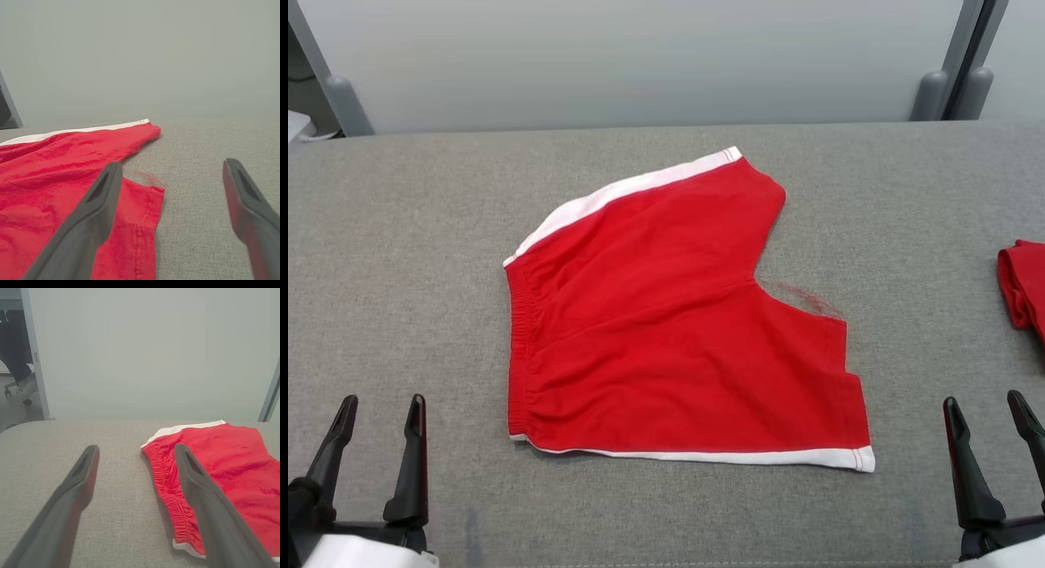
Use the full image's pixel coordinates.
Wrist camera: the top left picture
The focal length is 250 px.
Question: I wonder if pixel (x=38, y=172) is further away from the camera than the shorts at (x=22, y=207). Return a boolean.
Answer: true

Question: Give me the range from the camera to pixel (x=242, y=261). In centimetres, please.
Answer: 21.2 cm

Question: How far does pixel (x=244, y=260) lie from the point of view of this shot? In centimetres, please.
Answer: 21.3 cm

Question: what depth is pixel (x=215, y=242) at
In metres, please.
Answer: 0.233 m

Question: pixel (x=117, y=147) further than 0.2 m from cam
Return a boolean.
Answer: true

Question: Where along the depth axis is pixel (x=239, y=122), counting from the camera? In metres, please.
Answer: 0.459 m

